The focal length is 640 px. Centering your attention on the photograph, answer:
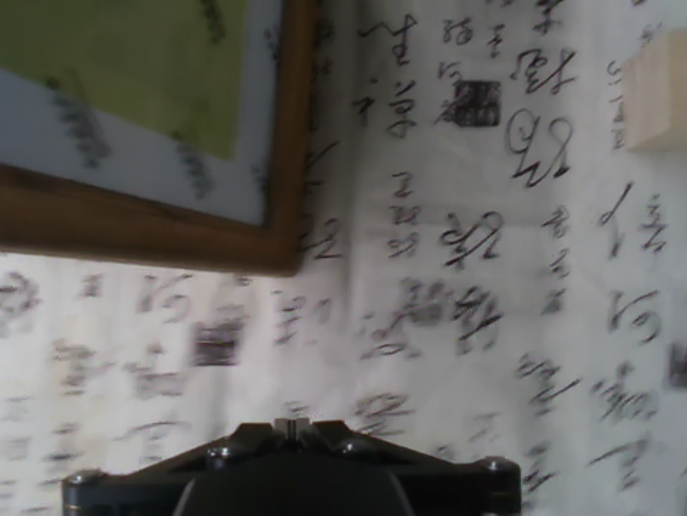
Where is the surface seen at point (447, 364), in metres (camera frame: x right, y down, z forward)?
(0.067, 0.069, 0.426)

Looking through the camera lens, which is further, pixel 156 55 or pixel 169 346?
pixel 169 346

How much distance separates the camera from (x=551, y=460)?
1.393 feet

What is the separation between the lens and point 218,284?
424 mm

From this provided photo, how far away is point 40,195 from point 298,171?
210mm

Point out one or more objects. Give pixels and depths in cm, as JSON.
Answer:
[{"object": "block", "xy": [686, 93], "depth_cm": 38.4}]

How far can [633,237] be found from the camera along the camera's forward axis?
0.435 meters

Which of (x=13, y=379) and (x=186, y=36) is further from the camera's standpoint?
(x=13, y=379)

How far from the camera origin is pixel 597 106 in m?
0.441

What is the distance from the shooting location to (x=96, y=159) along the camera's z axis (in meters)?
0.260

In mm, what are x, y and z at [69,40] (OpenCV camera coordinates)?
(-106, -84, 244)

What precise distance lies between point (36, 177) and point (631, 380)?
0.373m

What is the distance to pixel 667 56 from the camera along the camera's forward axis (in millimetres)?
388

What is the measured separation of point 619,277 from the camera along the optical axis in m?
0.433

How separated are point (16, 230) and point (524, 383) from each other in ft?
1.060

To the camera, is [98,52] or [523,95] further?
[523,95]

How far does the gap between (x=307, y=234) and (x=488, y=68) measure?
165 mm

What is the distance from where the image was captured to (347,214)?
1.412ft
